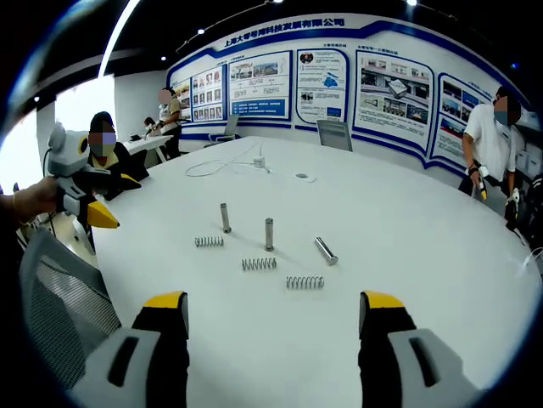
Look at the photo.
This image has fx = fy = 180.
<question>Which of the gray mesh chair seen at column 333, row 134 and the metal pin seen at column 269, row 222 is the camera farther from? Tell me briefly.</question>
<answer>The farther one is the gray mesh chair.</answer>
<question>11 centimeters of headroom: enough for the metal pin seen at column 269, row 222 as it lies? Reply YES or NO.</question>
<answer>YES.</answer>
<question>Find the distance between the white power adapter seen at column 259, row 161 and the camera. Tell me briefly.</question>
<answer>Roughly 62.1 centimeters from the viewpoint.</answer>
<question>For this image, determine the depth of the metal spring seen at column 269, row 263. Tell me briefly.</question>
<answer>Its depth is about 26.6 centimeters.</answer>
